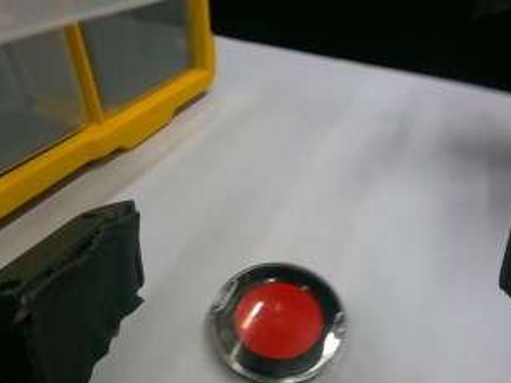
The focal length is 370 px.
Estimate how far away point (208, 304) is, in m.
0.178
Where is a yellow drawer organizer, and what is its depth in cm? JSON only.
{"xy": [64, 76], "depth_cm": 21.7}
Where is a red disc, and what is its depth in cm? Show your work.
Pixel: (277, 319)
Opposite edges: (233, 320), (322, 320)
Span in pixels = 322 - 233 = 89 px
True span ≈ 4.0 cm
Distance from the camera = focal length * true span / span in pixels = 370 * 4.0 / 89 = 16.6 cm
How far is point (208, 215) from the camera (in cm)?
22.6
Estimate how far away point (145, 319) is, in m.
0.169
